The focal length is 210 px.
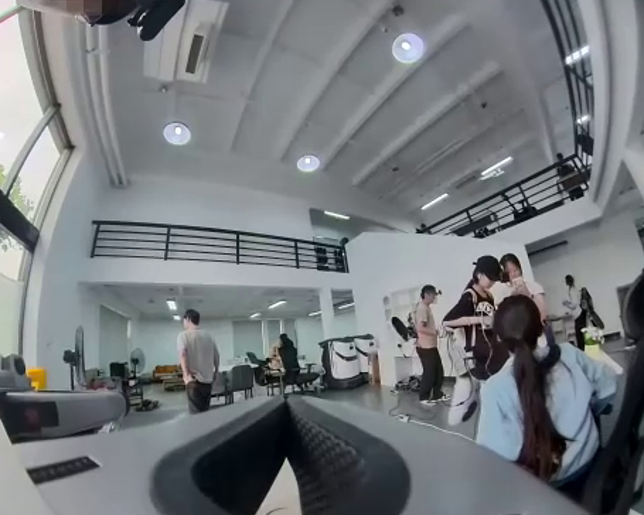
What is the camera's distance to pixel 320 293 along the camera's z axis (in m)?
4.920

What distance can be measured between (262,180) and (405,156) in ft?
12.822

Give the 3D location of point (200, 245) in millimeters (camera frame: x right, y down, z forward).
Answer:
(-2444, -305, 3910)

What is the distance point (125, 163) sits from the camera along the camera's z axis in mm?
3504

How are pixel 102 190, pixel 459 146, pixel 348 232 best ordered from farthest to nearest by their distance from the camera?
pixel 348 232, pixel 459 146, pixel 102 190

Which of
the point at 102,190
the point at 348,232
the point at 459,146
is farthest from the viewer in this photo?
the point at 348,232

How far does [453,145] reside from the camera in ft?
16.792

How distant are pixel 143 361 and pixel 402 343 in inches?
279.86

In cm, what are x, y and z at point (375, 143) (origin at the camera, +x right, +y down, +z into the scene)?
(144.6, -300.2, 542.3)

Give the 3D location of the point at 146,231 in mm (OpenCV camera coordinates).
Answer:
(-3395, -639, 3383)

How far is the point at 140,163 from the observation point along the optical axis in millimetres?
3703

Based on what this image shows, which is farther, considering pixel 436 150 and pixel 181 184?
pixel 436 150

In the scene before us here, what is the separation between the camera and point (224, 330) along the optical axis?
6605mm

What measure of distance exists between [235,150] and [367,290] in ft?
15.459

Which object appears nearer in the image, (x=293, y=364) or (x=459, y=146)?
(x=293, y=364)

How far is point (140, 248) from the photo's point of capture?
10.570 feet

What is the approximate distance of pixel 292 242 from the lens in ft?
17.111

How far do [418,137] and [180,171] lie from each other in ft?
19.043

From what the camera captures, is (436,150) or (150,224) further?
(436,150)

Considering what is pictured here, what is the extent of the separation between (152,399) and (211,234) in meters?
4.246

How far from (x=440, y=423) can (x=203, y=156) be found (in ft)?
21.559

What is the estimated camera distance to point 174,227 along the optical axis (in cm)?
365.5

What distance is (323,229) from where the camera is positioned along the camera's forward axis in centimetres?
761.7
